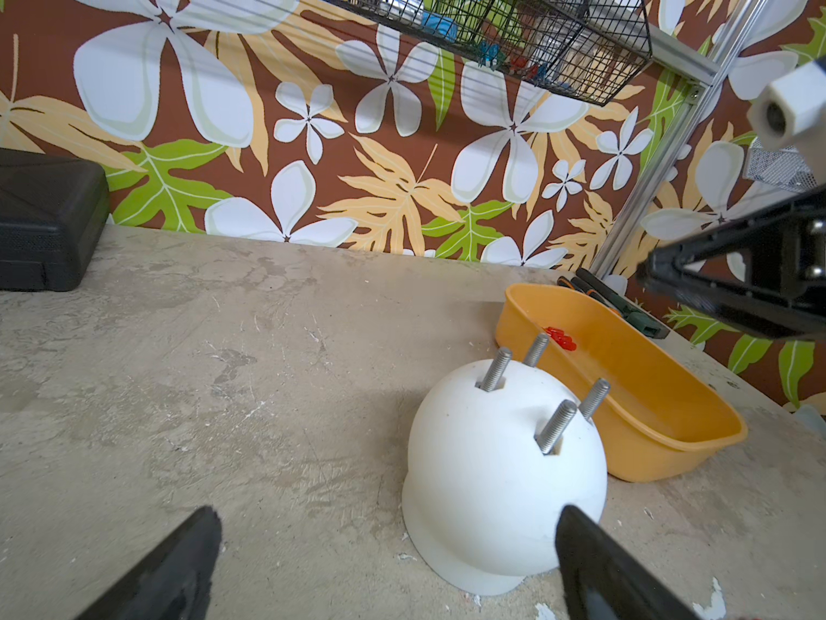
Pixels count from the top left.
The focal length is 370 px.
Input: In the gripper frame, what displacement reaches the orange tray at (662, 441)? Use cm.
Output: 21.3cm right, 12.1cm down and 15.5cm forward
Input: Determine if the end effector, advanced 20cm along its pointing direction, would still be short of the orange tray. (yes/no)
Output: no
